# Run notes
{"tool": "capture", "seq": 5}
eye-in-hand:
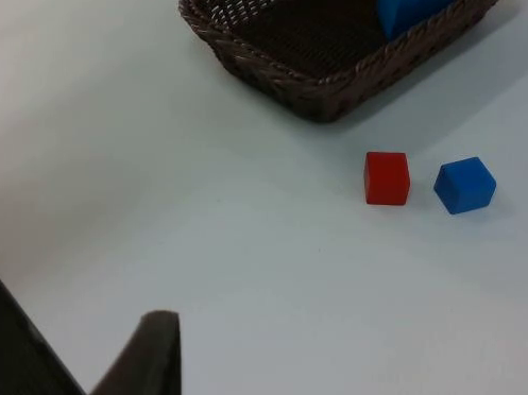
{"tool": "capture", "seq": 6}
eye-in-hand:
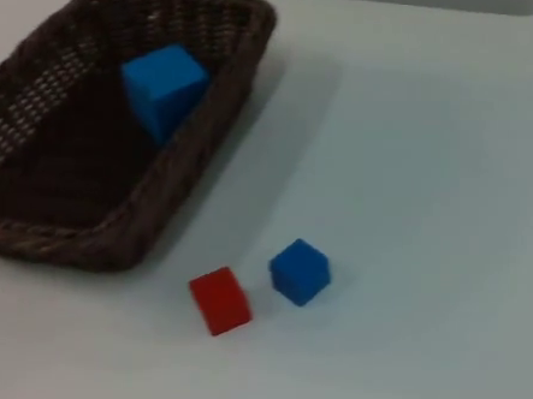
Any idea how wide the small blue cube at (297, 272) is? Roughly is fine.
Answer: 40 mm.
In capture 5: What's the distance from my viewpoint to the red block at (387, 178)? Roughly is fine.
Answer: 475 mm.
